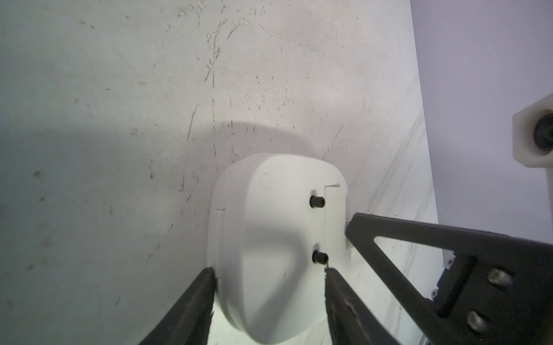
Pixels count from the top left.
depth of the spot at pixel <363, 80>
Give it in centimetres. 25.2 cm
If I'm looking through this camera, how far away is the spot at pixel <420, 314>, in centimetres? 9.8 cm
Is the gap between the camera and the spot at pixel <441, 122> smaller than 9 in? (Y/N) N
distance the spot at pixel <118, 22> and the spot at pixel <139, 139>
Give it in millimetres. 54 mm
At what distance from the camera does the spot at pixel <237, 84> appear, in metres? 0.133 m
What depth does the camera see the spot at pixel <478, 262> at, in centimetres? 9.8 cm
